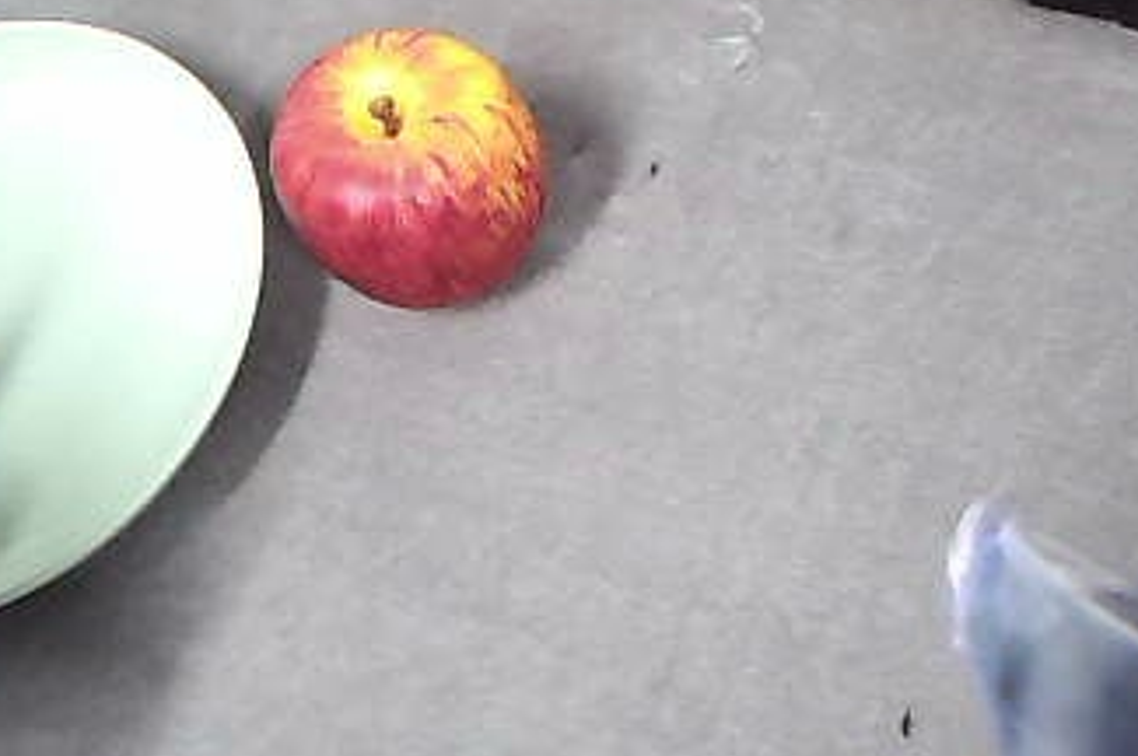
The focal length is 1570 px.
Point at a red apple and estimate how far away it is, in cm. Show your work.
Pixel: (411, 162)
Opposite edges: (409, 29), (409, 306)
Size in pixels = 306 − 29 = 277 px
Real size ≈ 7.4 cm
Depth = focal length × real size / size in pixels = 1570 × 7.4 / 277 = 41.9 cm
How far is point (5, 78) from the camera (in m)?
0.514
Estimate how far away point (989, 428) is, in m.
0.395
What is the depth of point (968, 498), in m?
0.388
